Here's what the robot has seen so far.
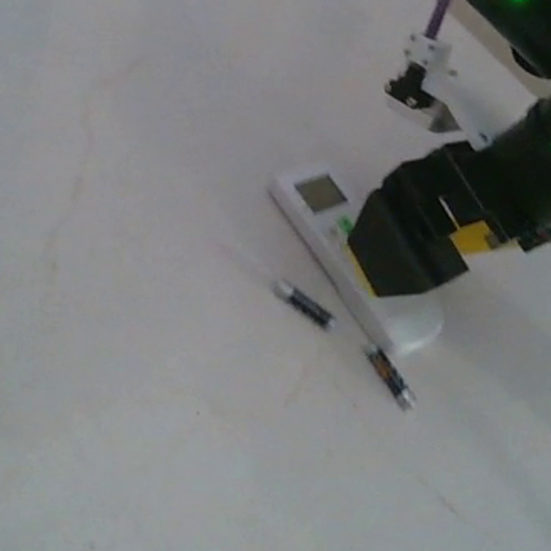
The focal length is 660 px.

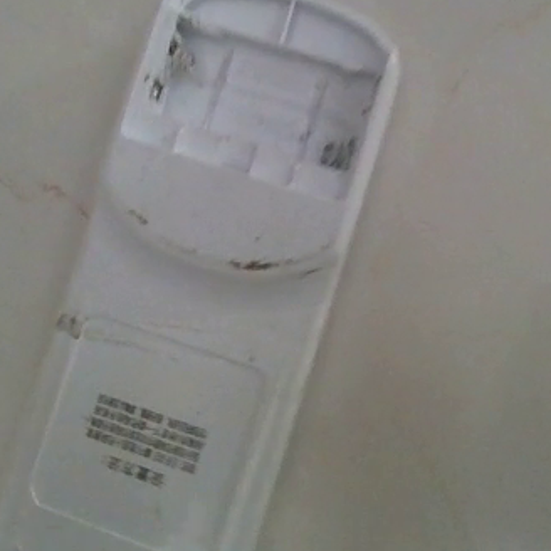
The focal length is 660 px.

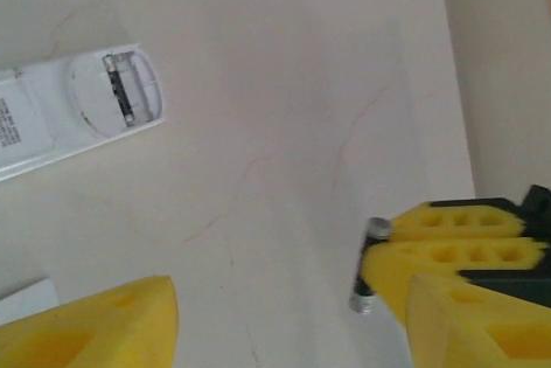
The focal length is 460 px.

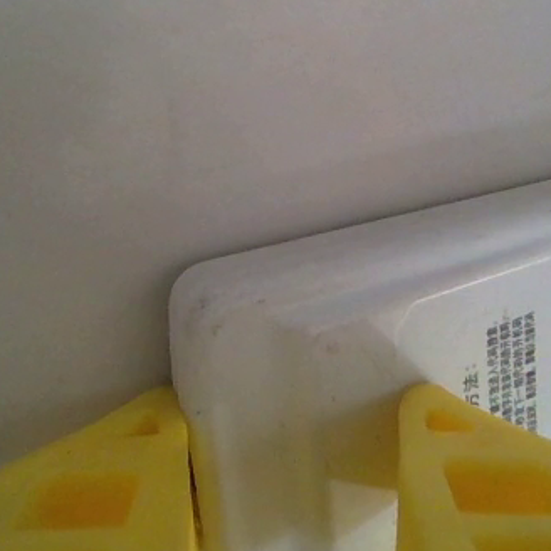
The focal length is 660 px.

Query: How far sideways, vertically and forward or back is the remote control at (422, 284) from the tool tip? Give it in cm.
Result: 1.5 to the right, then 2.4 up, then 0.1 forward
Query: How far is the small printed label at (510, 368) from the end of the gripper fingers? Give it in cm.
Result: 3.1
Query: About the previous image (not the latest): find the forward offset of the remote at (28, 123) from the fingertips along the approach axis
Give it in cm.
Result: 14.7
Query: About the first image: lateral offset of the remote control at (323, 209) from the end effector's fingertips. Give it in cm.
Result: 2.0 to the right
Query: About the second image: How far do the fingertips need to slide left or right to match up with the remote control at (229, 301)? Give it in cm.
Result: 1.4 to the left
